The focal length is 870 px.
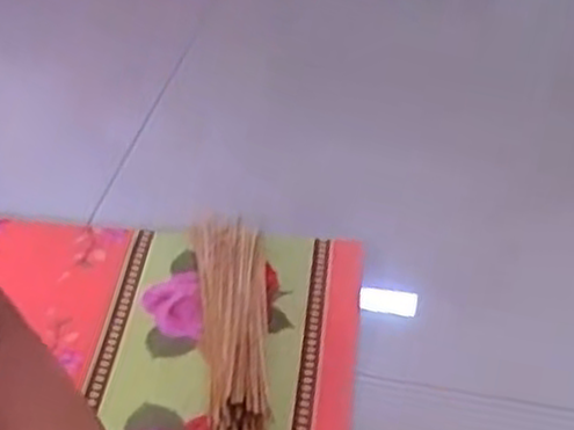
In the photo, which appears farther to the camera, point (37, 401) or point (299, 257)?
point (299, 257)

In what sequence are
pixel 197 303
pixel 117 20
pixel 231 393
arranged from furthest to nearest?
pixel 117 20
pixel 197 303
pixel 231 393

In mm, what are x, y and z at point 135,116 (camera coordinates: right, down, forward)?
(-343, -222, 2022)

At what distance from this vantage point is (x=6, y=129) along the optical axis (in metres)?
2.070

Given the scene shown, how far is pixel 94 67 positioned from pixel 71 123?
6.07 inches

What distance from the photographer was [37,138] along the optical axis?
2.080 metres

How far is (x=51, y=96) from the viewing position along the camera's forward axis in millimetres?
2040

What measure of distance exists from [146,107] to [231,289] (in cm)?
108.6

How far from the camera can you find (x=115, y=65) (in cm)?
195.2

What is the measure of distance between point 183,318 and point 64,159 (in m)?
1.185

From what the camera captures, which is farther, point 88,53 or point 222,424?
point 88,53

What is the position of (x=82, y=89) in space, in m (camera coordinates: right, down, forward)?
(-0.456, -0.280, 2.014)

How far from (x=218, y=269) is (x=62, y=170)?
1181mm

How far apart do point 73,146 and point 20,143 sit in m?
0.123

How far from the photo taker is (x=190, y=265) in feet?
3.489

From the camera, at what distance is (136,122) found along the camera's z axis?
6.655ft

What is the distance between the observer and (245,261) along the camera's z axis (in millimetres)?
1038

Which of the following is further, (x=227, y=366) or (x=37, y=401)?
(x=227, y=366)

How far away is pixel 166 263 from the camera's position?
1.064 m

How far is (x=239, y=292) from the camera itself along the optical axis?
98.8cm

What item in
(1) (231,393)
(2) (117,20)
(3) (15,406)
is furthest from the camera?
(2) (117,20)

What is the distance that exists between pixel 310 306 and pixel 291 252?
0.285 ft

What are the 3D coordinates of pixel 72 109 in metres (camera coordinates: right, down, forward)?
(-0.486, -0.238, 2.039)
